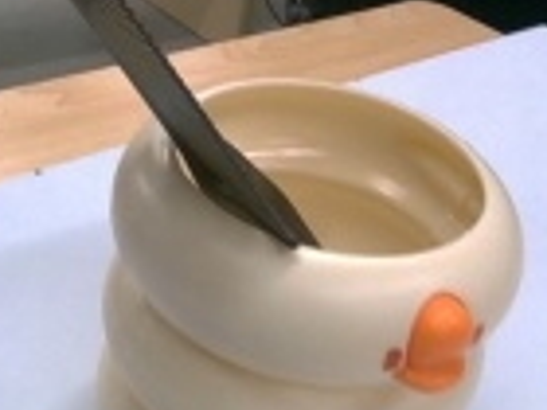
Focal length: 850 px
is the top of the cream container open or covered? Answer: open
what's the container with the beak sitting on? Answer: It's on a pale bluish covering, with a wood-toned surface behind it.
Are the camera and the surface at (134, 56) more than 8 cm apart? Reply YES or NO. Answer: YES.
Please determine whether the surface at (439, 181) is closer to the camera than the small orange beak near (435, 341). Reply YES or NO. Answer: NO.
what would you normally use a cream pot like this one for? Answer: It's normally used to hold small items such as pens or utensils.
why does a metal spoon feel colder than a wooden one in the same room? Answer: Metal conducts heat away from your hand faster than wood does.
